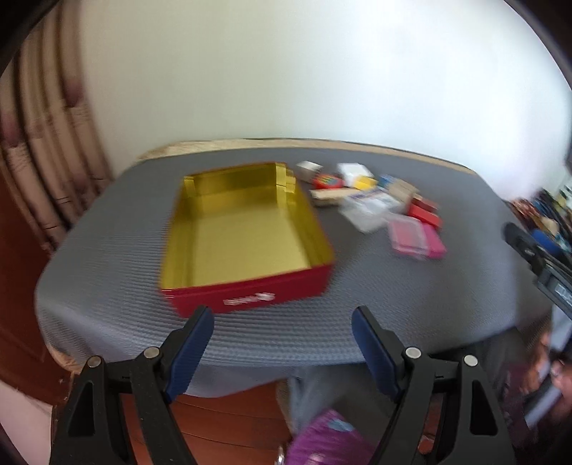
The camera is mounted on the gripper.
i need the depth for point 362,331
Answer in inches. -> 3.7 in
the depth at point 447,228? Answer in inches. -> 15.3 in
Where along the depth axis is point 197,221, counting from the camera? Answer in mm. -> 395 mm
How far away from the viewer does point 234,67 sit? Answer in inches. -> 19.4 in
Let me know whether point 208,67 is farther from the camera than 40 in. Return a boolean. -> false
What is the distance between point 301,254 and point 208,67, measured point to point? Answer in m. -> 0.625 m
